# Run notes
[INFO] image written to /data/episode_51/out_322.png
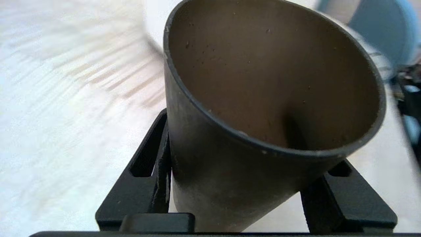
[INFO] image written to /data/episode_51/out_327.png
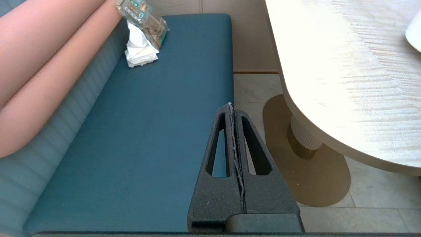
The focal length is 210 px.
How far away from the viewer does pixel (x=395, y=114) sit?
About 13.1 inches

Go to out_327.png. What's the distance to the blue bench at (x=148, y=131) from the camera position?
About 28.5 inches

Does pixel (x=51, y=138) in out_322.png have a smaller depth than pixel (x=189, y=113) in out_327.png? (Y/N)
Y

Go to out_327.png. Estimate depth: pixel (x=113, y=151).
About 26.7 inches

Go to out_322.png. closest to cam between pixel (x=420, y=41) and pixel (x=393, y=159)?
Pixel (x=393, y=159)

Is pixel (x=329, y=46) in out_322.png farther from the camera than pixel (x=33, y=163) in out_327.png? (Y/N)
N

